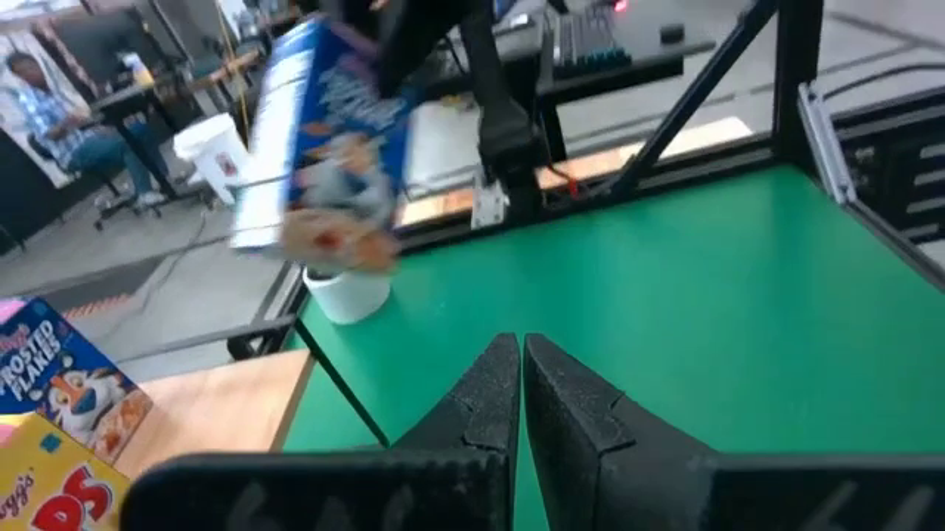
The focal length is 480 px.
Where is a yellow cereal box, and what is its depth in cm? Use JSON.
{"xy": [64, 488], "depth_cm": 20.8}
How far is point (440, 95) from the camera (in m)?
1.07
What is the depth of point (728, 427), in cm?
38.3
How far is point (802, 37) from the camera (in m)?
0.56
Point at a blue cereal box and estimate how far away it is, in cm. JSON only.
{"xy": [322, 176], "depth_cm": 23.9}
